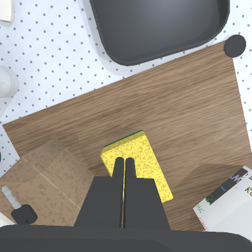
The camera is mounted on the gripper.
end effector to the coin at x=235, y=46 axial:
6 cm
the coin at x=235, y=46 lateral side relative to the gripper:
right
